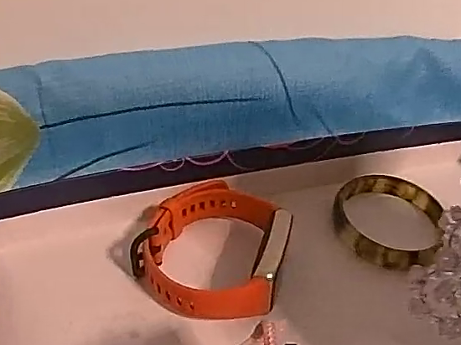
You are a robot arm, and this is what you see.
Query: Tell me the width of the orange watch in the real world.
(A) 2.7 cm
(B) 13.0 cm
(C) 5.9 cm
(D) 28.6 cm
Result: C
